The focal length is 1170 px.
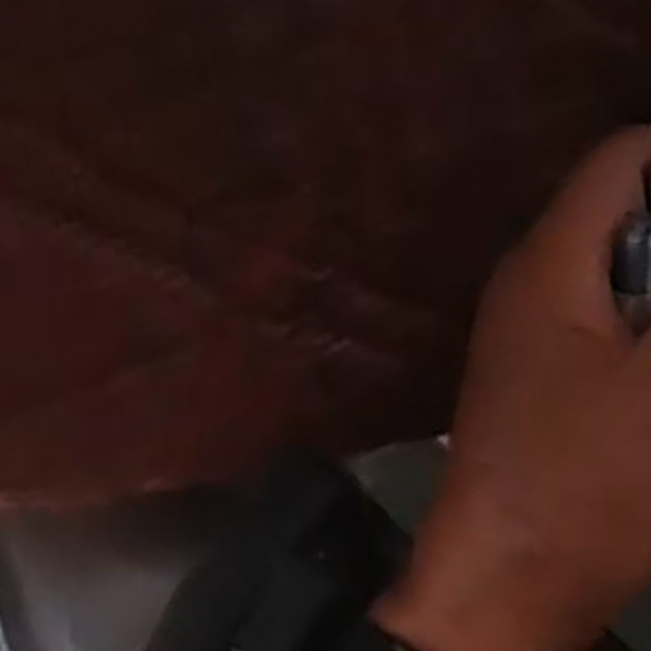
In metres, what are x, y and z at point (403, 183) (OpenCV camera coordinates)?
(0.019, -0.034, 0.290)

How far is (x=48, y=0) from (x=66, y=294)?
67 mm

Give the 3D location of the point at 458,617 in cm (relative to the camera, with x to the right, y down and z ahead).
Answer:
(2.8, 6.1, 23.9)

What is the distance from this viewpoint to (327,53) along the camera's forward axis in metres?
0.28

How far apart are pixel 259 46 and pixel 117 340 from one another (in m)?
0.08

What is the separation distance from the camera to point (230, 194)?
289 mm

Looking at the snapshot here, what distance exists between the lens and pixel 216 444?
0.32 metres

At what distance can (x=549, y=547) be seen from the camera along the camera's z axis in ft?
0.77

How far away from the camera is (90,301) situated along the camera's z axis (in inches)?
11.44

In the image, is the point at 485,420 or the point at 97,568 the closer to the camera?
the point at 485,420

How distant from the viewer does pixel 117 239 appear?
286 millimetres

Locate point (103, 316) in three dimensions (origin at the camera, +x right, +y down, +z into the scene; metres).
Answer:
(-0.055, -0.002, 0.293)

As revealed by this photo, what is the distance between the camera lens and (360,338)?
1.007 feet

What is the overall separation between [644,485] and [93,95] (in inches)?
6.02

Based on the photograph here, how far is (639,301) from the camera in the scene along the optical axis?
10.02 inches

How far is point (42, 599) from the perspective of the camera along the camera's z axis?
364 mm

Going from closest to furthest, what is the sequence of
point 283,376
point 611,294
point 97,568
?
1. point 611,294
2. point 283,376
3. point 97,568

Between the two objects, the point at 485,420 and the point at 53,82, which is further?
the point at 53,82

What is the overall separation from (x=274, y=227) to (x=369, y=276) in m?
0.03

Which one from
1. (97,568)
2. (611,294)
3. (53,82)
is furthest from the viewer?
(97,568)

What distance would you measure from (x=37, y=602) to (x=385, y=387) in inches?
5.40

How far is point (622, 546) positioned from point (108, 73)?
15.8cm

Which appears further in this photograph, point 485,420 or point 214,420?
point 214,420
